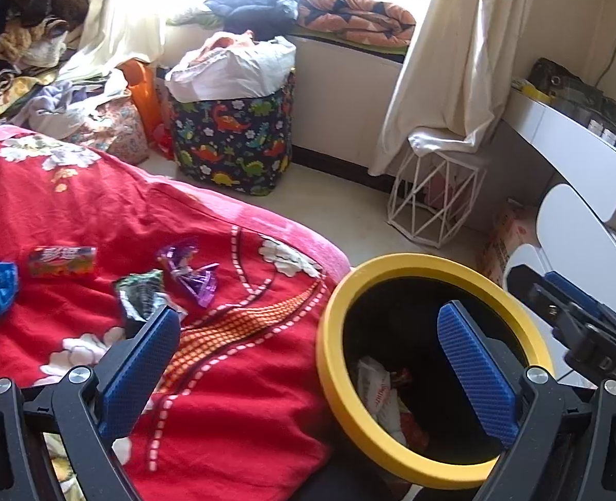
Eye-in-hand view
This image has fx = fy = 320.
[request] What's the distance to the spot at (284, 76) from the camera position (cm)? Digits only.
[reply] 114.6
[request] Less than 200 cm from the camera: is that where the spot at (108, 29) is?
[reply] yes
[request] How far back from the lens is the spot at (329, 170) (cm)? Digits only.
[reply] 170.1
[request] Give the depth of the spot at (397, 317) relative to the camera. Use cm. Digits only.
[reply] 40.5
